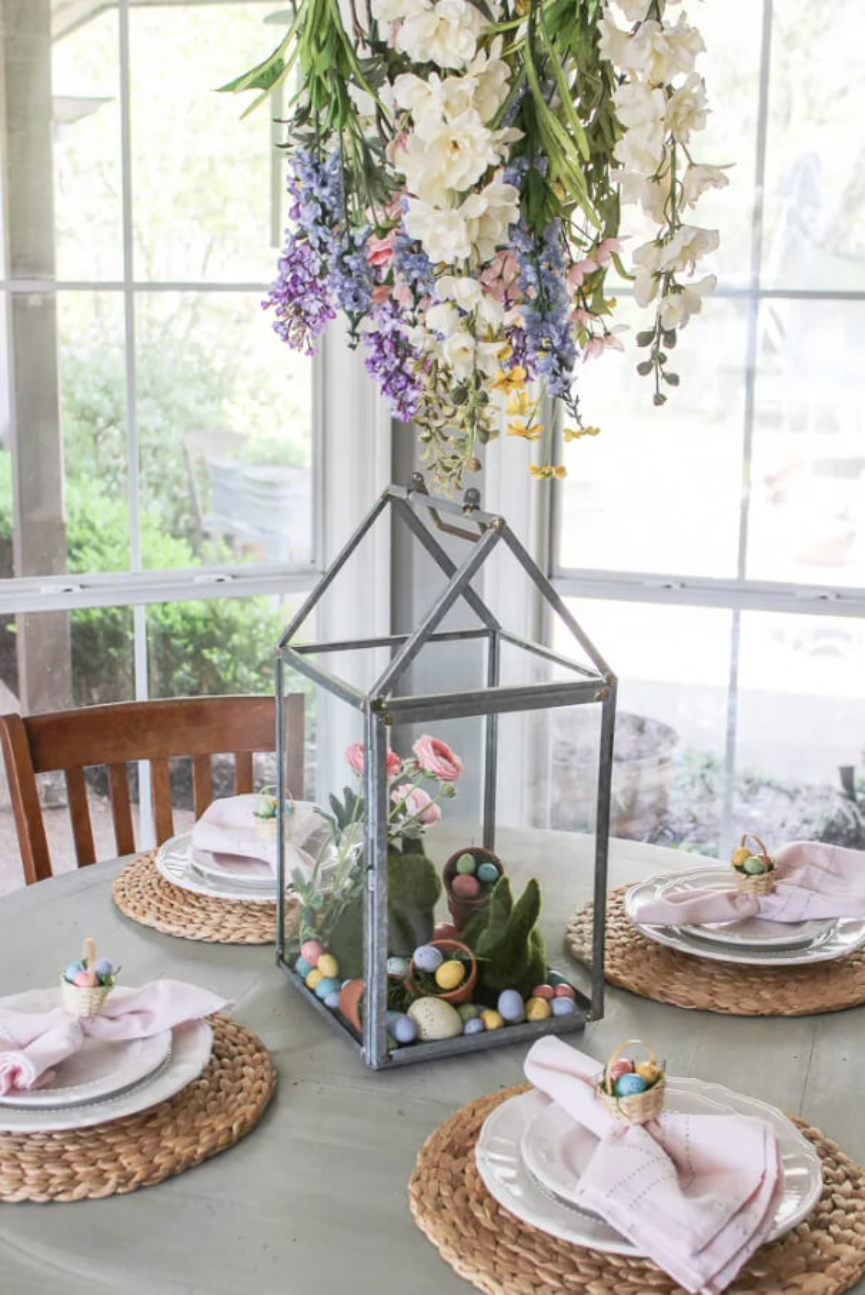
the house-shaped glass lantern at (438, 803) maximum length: 59 cm.
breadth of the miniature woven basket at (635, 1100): 6 cm.
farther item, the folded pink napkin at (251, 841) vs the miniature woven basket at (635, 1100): The folded pink napkin.
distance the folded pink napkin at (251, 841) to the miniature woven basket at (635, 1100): 85 cm.
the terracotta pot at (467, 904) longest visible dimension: 9 cm.
